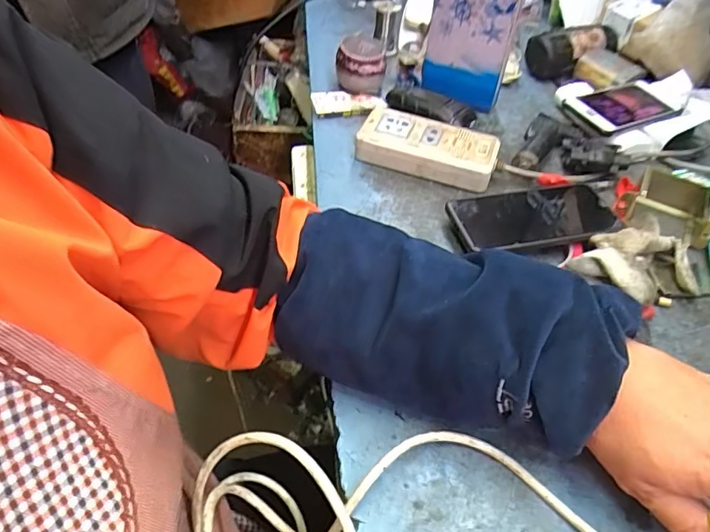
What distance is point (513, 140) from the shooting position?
0.617 m

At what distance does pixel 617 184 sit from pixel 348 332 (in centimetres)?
39.6

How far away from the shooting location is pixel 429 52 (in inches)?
25.27

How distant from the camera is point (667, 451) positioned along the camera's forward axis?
0.876 ft

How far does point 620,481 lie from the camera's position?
28.9 centimetres

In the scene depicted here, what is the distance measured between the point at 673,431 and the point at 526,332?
3.70 inches

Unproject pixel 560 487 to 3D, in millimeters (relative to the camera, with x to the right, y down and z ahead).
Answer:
(136, 146, 328)

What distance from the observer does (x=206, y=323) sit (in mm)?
360

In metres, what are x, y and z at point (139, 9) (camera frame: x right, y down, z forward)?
(-0.338, -0.406, 0.855)

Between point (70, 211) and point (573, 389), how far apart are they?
0.267m

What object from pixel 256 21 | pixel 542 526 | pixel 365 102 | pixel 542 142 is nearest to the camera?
pixel 542 526

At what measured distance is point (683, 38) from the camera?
65.8cm

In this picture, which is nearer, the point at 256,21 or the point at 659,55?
the point at 659,55

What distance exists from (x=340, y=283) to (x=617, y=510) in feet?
0.765

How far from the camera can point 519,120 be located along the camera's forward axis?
25.86 inches

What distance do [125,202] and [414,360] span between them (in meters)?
0.183

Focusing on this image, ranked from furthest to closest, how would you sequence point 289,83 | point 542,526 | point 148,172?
point 289,83, point 542,526, point 148,172

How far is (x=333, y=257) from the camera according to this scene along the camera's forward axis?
345 millimetres

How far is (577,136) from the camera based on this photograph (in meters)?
0.600

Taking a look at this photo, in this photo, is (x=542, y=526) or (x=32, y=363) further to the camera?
(x=542, y=526)

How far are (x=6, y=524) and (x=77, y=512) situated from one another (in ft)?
0.095

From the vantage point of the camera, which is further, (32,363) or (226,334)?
(226,334)

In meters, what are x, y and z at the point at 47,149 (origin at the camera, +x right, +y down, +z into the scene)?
(-0.131, -0.050, 0.233)
